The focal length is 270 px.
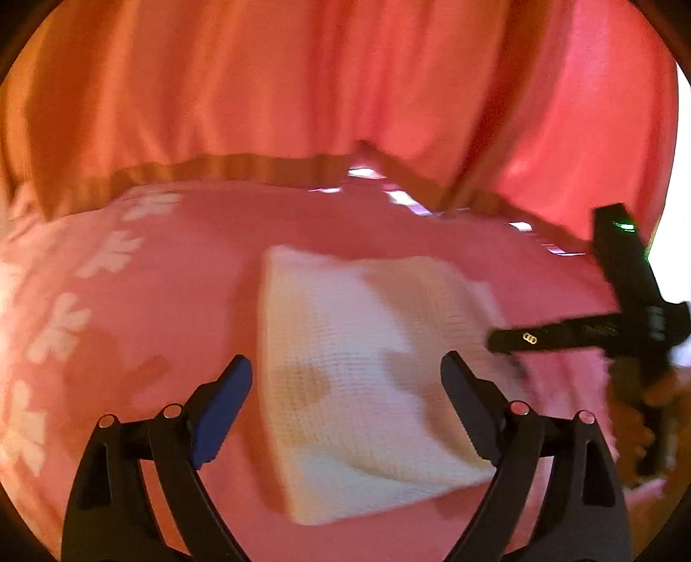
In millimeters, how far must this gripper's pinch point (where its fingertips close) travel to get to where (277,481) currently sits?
123

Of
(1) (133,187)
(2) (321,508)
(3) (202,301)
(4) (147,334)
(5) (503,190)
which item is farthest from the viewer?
(5) (503,190)

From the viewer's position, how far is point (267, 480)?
0.15 meters

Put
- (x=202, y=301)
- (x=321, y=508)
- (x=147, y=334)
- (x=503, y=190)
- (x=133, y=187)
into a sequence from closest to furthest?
(x=321, y=508) < (x=147, y=334) < (x=202, y=301) < (x=133, y=187) < (x=503, y=190)

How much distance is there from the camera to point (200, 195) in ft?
1.36

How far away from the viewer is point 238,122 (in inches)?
13.93

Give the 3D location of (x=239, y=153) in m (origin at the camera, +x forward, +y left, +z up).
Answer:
(0.401, 0.187, 0.224)

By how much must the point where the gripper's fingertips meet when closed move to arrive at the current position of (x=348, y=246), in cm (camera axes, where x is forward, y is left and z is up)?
(25.7, -0.3, 8.7)

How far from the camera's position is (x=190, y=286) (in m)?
0.27

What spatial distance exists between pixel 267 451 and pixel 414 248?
0.35 m

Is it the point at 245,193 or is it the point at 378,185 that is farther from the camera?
the point at 378,185

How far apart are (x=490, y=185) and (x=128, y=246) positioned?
27.70 inches

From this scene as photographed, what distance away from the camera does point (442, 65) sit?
0.32 meters

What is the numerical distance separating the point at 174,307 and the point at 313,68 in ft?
1.31

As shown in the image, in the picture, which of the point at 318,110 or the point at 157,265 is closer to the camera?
the point at 157,265

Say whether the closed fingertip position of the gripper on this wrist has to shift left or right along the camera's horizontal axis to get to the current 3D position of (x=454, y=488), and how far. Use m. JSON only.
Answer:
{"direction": "right", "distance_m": 0.090}

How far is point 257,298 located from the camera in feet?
0.92

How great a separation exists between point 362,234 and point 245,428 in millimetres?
328

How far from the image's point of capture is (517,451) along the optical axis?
0.05 metres

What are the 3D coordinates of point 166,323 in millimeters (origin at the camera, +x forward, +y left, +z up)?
(226, 185, -43)

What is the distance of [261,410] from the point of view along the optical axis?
188 millimetres

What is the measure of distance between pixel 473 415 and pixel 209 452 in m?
0.09

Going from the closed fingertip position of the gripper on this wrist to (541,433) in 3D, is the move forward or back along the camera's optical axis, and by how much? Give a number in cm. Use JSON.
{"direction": "back", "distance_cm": 7.8}

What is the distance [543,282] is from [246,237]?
22.40 inches

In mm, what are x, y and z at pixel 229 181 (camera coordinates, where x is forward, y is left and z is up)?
(442, 220, 187)

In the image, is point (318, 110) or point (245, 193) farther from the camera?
point (245, 193)

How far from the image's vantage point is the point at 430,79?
34.1 centimetres
